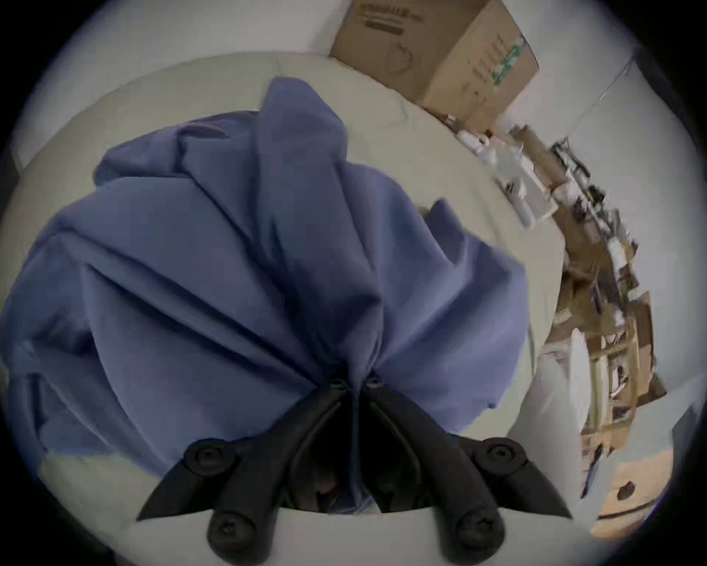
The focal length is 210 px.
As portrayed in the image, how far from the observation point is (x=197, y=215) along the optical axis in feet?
0.334

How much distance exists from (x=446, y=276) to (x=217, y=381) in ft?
0.442

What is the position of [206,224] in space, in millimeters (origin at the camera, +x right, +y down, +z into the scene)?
(-88, -36, 102)

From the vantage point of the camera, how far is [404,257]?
119 mm

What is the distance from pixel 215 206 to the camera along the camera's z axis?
0.110m

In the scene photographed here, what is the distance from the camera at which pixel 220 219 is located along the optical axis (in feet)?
0.351

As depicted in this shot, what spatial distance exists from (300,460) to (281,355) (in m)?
0.055

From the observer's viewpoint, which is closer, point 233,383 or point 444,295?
point 233,383

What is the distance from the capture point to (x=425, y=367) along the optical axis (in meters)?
0.101

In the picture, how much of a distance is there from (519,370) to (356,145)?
292 mm

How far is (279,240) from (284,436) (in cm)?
9.1

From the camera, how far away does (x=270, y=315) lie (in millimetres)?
99

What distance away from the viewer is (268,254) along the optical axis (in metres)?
0.108

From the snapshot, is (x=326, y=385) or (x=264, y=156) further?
(x=264, y=156)

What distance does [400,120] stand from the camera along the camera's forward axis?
30.4 cm

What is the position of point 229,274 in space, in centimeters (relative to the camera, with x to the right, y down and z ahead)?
(-6.5, -0.5, 9.7)

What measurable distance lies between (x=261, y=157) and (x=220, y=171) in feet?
0.107

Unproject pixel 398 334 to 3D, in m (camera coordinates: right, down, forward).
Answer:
(0.022, 0.026, 0.102)

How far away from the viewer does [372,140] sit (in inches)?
8.71

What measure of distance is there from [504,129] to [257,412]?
160.8cm
